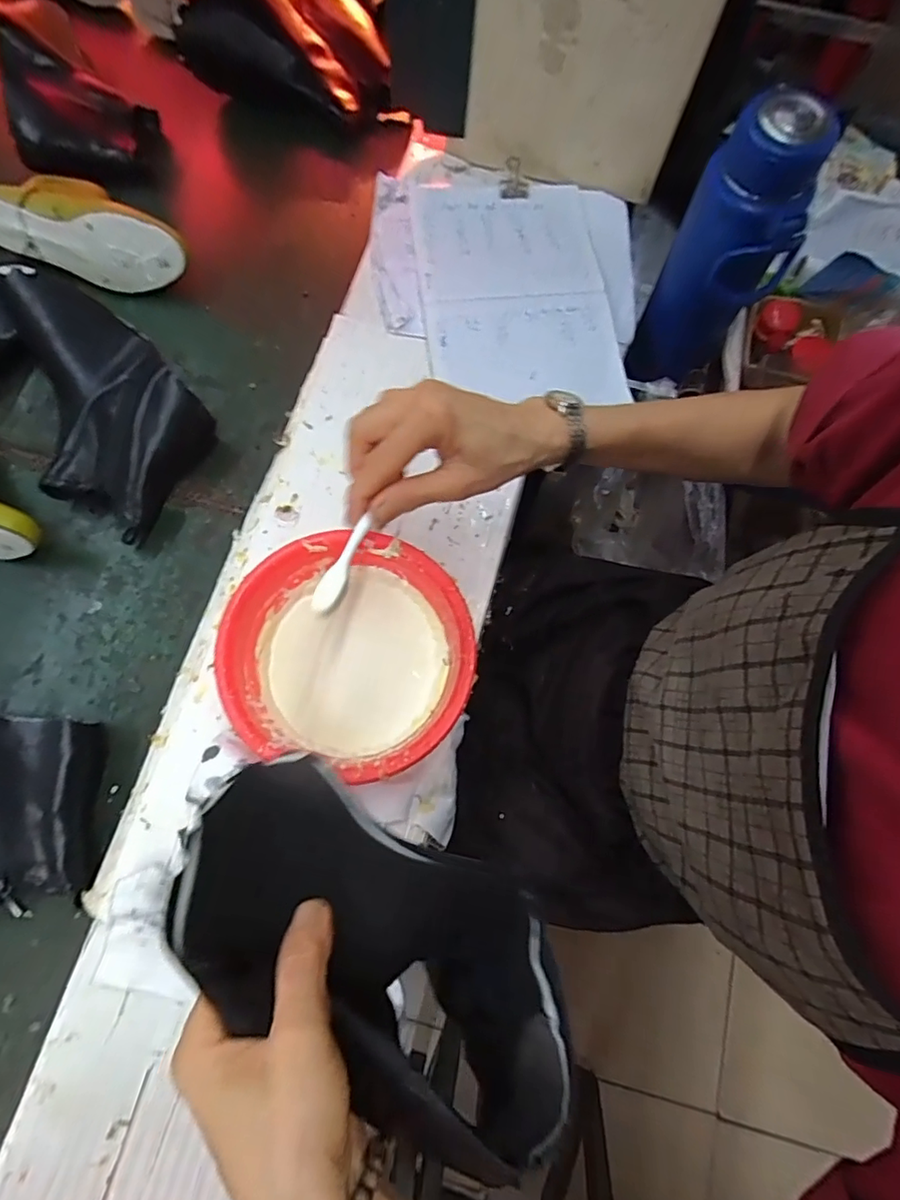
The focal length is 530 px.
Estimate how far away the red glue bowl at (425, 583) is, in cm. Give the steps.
Edges: (213, 657), (477, 657)
Real size ~ 21.6 cm
Size in pixels = 477 - 213 = 264 px
Depth = focal length * real size / size in pixels = 530 * 21.6 / 264 = 43.4 cm
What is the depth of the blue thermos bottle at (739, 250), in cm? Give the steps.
Edges: (805, 91), (676, 384)
Real size ~ 35.0 cm
Size in pixels = sqrt((805 - 676)**2 + (384 - 91)**2) = 320 px
Depth = focal length * real size / size in pixels = 530 * 35.0 / 320 = 58.0 cm
